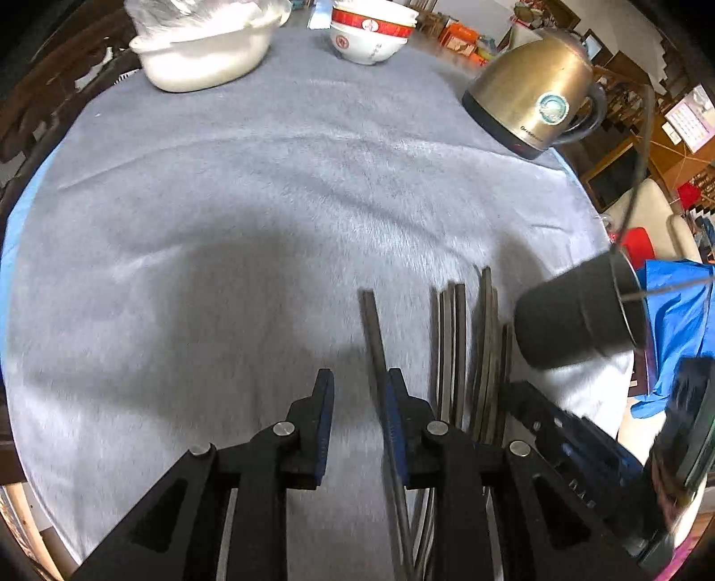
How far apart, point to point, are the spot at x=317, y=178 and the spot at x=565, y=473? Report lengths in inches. ~9.4 inches
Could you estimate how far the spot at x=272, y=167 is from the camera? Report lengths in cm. ~18.6 centimetres
